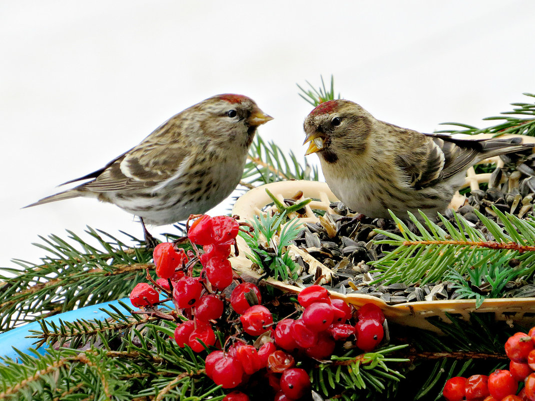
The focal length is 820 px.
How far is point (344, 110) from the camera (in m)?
0.493
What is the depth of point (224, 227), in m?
0.351
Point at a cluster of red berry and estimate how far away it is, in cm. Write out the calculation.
Position in the image: (252, 316)
Edges: (155, 271), (370, 350)
Span in pixels = √((370 - 155)² + (350 - 271)²) = 229 px
Actual span ≈ 9.8 cm
Depth = focal length × actual span / span in pixels = 820 × 9.8 / 229 = 35.1 cm
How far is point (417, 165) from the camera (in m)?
0.501
